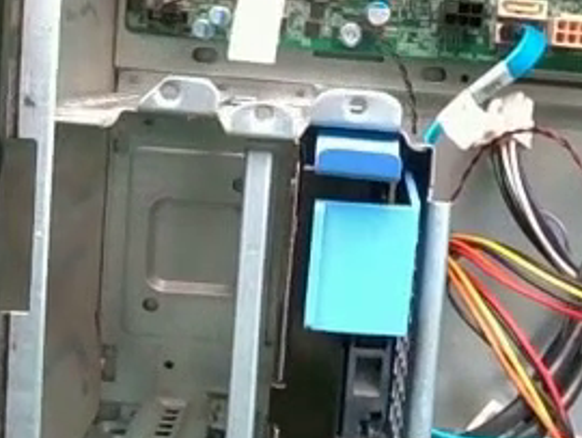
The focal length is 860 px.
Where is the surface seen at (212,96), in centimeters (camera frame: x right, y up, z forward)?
(-1.5, 2.3, 16.2)

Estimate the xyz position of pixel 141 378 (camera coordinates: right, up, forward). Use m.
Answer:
(-0.057, -0.060, 0.335)

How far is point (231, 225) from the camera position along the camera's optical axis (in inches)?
12.83

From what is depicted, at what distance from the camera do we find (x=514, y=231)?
0.319m

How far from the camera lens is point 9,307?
0.528ft

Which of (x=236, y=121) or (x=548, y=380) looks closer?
(x=236, y=121)

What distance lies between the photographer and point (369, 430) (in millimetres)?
180

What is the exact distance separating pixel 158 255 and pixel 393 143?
0.180 meters

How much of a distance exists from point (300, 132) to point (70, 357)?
14.3 cm

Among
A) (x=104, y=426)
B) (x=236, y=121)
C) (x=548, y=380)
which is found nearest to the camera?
(x=236, y=121)

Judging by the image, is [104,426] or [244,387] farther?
[104,426]

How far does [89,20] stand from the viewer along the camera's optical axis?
0.271 meters

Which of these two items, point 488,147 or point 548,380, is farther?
point 488,147

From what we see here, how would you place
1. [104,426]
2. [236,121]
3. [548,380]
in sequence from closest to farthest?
[236,121] → [548,380] → [104,426]

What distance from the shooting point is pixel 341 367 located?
0.581 feet

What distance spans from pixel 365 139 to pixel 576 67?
0.167 metres

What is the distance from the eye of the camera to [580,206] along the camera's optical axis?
32.0 cm

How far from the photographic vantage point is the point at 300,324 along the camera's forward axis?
0.175 meters

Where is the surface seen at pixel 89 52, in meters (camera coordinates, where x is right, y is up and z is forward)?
(-0.065, 0.054, 0.275)

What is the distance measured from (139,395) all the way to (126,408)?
19mm

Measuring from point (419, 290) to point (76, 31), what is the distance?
141mm

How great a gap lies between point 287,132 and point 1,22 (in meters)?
0.055

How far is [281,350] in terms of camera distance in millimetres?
177
